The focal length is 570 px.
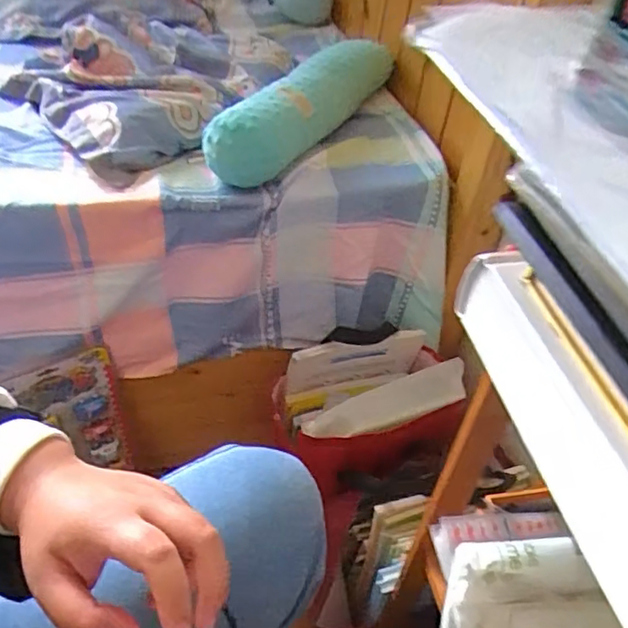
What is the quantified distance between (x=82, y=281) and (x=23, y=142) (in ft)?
0.76

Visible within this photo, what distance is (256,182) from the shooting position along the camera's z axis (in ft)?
2.44

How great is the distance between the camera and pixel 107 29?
0.91m

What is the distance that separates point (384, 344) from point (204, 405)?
314 millimetres

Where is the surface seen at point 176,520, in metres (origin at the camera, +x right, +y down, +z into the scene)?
(-0.071, 0.106, 0.294)

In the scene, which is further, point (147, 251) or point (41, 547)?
point (147, 251)

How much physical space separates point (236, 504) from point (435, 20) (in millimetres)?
425

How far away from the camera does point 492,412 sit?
41.6 cm

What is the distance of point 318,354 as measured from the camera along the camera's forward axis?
80.1 centimetres

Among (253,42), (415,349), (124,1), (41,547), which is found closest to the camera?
(41,547)

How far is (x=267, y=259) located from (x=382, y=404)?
25.2cm

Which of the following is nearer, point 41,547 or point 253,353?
point 41,547

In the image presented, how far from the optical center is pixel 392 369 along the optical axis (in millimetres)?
908

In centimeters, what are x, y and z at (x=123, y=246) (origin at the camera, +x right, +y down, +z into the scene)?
(-24.1, -8.5, 72.6)

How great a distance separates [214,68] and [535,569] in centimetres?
89.1

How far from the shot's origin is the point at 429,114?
907mm

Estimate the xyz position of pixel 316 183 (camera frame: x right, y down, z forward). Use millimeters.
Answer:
(4, -173, 760)

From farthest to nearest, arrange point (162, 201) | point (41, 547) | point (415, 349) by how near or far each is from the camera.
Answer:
point (415, 349)
point (162, 201)
point (41, 547)

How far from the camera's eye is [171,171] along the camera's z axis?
0.76 metres

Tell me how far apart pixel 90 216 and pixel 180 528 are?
19.80 inches

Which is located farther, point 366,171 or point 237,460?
point 366,171

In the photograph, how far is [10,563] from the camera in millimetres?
350

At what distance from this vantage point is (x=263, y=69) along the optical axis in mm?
901
